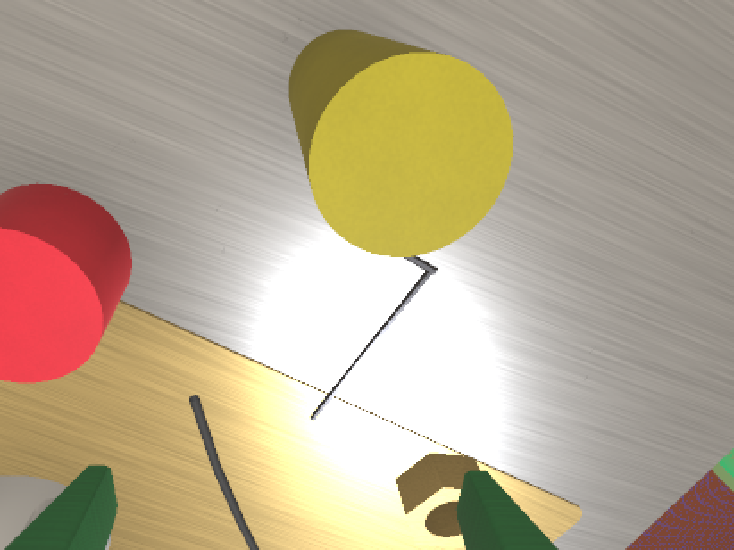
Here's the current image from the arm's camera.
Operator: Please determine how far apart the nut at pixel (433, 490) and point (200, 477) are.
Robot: The distance separating the nut at pixel (433, 490) and point (200, 477) is roughly 10.5 cm.
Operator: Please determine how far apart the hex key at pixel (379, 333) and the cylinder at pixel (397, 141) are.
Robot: The distance separating the hex key at pixel (379, 333) and the cylinder at pixel (397, 141) is roughly 12.7 cm.
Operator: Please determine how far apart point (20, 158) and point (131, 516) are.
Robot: The distance separating point (20, 158) and point (131, 516) is roughly 17.3 cm.
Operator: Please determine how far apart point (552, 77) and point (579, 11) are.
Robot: The distance separating point (552, 77) and point (579, 11) is roughly 1.9 cm.
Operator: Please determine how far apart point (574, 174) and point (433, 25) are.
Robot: The distance separating point (574, 174) and point (433, 25) is roughly 7.3 cm.
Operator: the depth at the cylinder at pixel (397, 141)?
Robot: The estimated depth of the cylinder at pixel (397, 141) from the camera is 8.7 cm.
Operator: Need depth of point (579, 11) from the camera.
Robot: From the viewpoint of this photo, point (579, 11) is 16.8 cm away.
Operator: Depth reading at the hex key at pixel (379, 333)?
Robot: The depth of the hex key at pixel (379, 333) is 20.6 cm.
